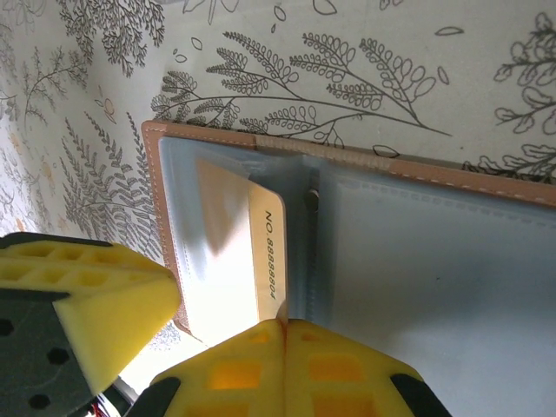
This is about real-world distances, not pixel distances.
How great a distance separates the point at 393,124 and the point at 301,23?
0.113ft

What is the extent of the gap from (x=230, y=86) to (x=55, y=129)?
0.532 ft

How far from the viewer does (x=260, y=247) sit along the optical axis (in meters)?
0.10

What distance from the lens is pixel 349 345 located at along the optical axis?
74mm

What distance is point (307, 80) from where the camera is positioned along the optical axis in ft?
0.29

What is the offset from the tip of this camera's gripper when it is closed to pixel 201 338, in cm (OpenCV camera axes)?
(-4.1, 3.0, 7.7)

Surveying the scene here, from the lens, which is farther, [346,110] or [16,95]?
[16,95]

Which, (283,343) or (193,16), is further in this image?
(193,16)

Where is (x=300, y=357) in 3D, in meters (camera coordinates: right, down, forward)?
(0.004, 0.031, 0.070)

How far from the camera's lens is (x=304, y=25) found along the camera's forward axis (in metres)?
0.08

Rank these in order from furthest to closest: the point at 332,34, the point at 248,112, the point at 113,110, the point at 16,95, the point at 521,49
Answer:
1. the point at 16,95
2. the point at 113,110
3. the point at 248,112
4. the point at 332,34
5. the point at 521,49

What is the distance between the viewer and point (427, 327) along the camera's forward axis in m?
0.09

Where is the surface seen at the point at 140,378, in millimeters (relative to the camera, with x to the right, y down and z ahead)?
(-114, 138, 273)

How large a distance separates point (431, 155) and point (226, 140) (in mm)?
66

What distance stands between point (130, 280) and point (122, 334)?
0.02m

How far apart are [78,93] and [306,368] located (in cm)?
17.7

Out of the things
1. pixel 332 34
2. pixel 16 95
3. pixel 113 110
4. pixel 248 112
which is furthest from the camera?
pixel 16 95

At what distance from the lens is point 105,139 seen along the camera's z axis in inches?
6.72

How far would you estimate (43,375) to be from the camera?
0.10 metres

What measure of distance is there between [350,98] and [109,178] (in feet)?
0.49

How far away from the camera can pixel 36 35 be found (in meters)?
0.18

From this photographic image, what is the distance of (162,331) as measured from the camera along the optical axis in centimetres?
21.0

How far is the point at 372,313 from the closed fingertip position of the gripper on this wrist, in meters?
0.03

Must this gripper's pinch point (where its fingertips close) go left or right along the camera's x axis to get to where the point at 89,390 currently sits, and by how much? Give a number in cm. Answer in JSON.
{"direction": "left", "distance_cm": 6.3}

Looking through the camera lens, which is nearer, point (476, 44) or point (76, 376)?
point (476, 44)

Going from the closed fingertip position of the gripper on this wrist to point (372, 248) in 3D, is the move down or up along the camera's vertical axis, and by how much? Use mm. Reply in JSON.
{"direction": "up", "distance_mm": 25}

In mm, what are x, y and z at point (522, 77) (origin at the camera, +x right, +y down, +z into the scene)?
(44, -24, 61)
